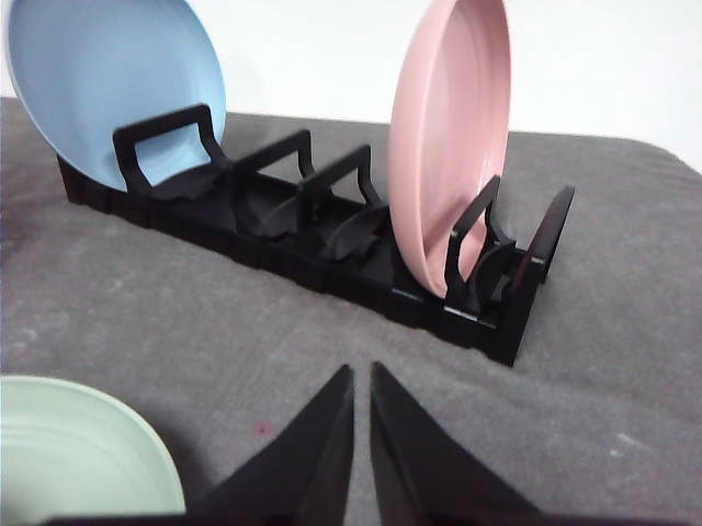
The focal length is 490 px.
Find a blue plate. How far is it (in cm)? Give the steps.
Location: (99, 66)
Opposite edges: (18, 95), (224, 95)
Size in the image = 224 - 18 = 206 px
True size ≈ 18.8 cm
Depth = focal length · true size / size in the image = 490 · 18.8 / 206 = 44.7 cm
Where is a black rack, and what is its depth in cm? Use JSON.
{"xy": [323, 240], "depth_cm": 36.6}
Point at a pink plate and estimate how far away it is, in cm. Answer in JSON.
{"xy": [452, 99], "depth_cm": 35.0}
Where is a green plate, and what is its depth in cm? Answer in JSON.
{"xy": [81, 455], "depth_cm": 22.4}
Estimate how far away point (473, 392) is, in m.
0.288
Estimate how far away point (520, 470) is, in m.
0.247
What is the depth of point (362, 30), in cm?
65.2
